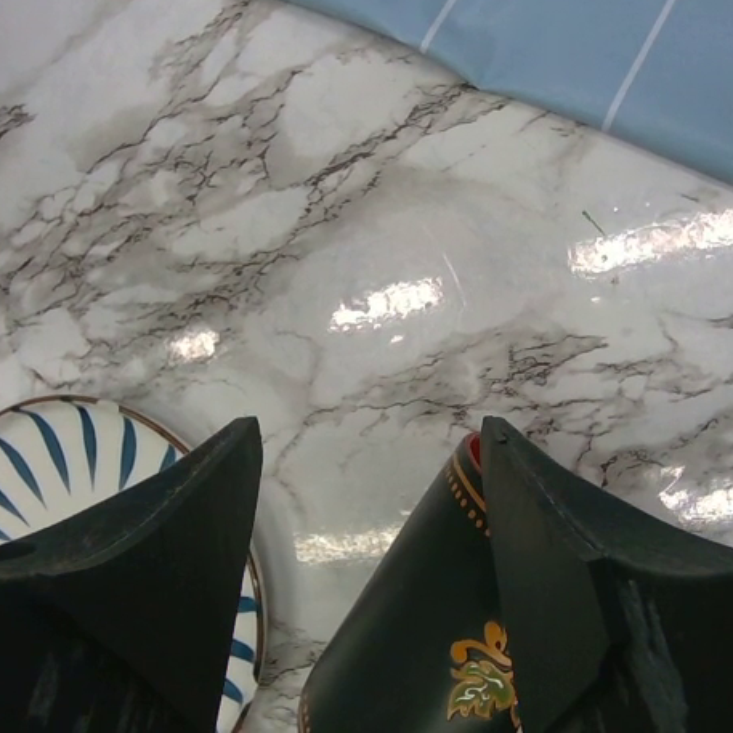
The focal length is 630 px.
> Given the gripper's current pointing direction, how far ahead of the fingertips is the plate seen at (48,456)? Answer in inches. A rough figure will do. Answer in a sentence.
Ignoring sideways offset, the plate is ahead of the fingertips along the tool axis by 3 in.
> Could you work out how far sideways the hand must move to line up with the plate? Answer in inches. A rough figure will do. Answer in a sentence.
The arm's lateral step to align the jaws with the plate is 7 in to the left.
